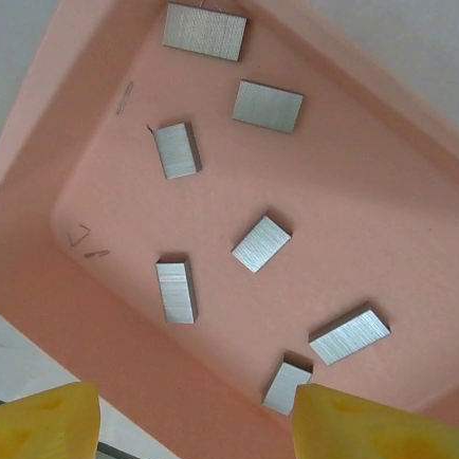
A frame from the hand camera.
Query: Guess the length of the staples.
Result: 19 mm
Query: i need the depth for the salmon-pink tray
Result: 163 mm
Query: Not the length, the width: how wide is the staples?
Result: 12 mm
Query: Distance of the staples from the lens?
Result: 149 mm
